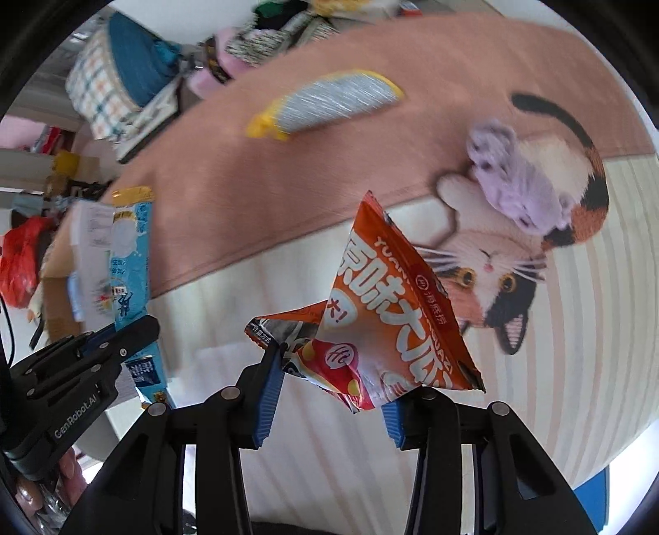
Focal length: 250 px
What's the range from the camera to the orange snack bag at column 396, row 317, in cm? Use a full sentence.

The orange snack bag at column 396, row 317 sits 7.5 centimetres from the camera.

How far are the orange snack bag at column 396, row 317 and the surface at column 384, row 133 from each other, in cm? Use a full sentence.

A string stretched from the orange snack bag at column 396, row 317 to the surface at column 384, row 133 would measure 19.3 centimetres.

distance from camera to the mat at column 255, row 173, in cm? Use a full sentence.

The mat at column 255, row 173 is at a depth of 23.3 centimetres.

Quick one: depth of the surface at column 456, row 83, in cm? Use a full sentence.

The surface at column 456, row 83 is at a depth of 17.5 centimetres.

Given the surface at column 318, row 90 and the purple plush at column 515, row 181, return the one closer to the camera. Use a full sentence.

When the surface at column 318, row 90 and the purple plush at column 515, row 181 are compared by distance to the camera, the closer is the purple plush at column 515, row 181.

The surface at column 384, row 278: less than 4 centimetres from camera? Write 1 for yes and 0 for no.

0

